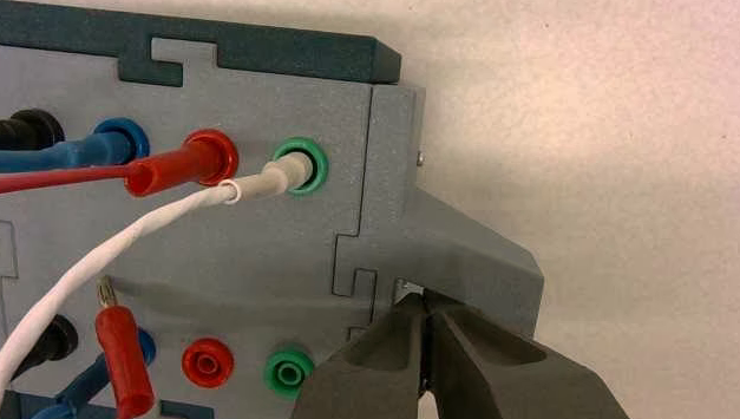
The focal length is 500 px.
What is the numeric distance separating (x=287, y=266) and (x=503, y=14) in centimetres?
12.8

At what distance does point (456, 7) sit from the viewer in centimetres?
19.1

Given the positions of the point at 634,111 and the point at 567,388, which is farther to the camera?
the point at 634,111

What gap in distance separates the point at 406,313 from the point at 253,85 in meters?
0.065

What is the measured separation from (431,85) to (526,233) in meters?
0.073

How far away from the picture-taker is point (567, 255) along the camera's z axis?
0.679ft

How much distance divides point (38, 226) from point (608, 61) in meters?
0.197

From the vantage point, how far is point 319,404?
73mm

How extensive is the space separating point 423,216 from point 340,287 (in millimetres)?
28

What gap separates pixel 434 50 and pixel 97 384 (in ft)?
0.515

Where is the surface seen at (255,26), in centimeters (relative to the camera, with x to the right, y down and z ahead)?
(-2.7, -4.3, 12.0)

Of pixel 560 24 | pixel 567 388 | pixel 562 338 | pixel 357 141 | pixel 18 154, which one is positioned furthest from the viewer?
pixel 562 338

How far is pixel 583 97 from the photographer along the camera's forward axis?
19.2cm

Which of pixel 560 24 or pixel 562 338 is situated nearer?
pixel 560 24

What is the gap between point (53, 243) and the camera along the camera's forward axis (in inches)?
5.52

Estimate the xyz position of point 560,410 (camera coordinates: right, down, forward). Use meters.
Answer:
(0.028, 0.030, 0.072)

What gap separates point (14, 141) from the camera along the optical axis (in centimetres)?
12.0

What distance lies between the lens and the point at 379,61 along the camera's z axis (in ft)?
0.410

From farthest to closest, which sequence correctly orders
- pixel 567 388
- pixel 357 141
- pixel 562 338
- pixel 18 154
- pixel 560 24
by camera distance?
1. pixel 562 338
2. pixel 560 24
3. pixel 357 141
4. pixel 18 154
5. pixel 567 388

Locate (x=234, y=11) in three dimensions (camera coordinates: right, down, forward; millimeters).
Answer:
(-54, -79, 204)

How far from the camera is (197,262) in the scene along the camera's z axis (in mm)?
135

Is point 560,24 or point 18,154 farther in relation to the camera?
point 560,24

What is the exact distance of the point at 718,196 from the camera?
19.2 centimetres
